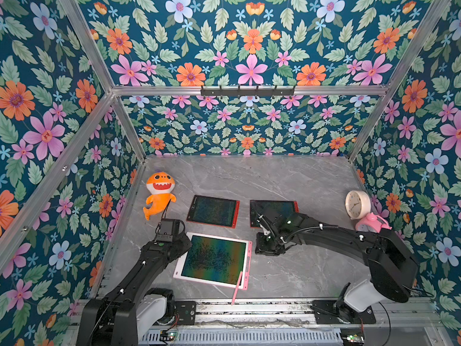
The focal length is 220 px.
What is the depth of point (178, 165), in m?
1.203
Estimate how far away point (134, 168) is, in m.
1.218
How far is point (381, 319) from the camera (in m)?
0.738
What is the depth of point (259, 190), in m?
1.088
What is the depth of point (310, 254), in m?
0.888
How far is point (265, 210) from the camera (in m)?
0.684
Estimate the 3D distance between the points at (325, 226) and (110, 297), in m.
0.501
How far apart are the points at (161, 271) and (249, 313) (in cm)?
37.7
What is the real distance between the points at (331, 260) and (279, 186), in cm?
39.6
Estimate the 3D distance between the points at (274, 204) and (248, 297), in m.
0.412
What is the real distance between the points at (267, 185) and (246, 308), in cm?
54.9
